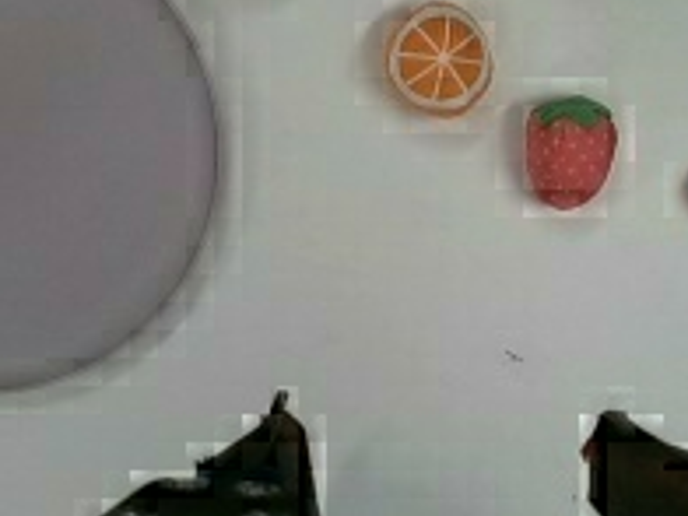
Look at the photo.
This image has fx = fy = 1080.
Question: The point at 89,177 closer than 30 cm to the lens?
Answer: no

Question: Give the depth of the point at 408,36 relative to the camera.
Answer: 55.8 cm

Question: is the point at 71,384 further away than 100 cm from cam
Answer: no

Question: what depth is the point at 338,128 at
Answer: 55.7 cm

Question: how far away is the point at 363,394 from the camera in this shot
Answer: 55.0 cm

